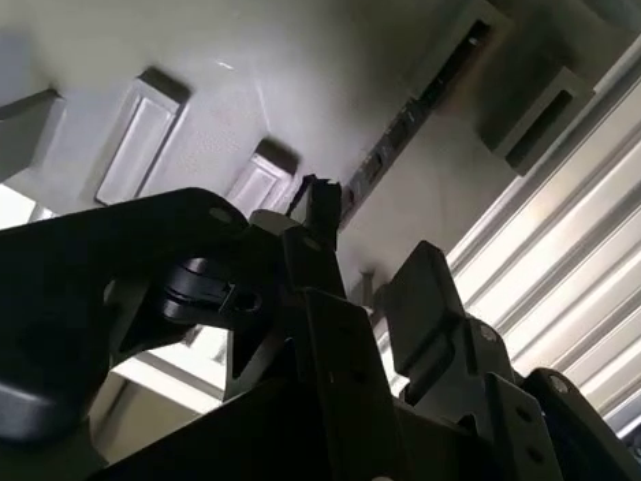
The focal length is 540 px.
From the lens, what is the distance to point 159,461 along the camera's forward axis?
0.064m

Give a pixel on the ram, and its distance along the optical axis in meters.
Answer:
(392, 133), 0.196 meters

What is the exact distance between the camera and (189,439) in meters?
0.068

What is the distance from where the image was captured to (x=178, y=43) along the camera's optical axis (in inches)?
7.61

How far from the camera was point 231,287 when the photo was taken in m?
0.103

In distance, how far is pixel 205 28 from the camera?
0.624ft

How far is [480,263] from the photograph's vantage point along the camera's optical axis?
235 millimetres

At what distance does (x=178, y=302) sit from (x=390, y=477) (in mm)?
52

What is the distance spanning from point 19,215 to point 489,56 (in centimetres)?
20.0

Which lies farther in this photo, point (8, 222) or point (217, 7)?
point (8, 222)

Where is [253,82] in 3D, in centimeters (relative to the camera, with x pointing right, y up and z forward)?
(-2.4, 5.7, 19.8)

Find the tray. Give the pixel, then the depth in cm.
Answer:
(256, 44), 19.2 cm

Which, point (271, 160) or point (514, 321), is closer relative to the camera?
point (271, 160)

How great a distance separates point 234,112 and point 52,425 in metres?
0.155

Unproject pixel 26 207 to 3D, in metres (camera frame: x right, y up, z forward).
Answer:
(-0.124, 0.014, 0.233)

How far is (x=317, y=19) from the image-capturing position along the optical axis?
0.187 m

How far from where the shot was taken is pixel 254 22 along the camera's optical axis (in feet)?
0.619

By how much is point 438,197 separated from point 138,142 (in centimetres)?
11.6

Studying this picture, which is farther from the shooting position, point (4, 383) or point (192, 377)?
point (192, 377)
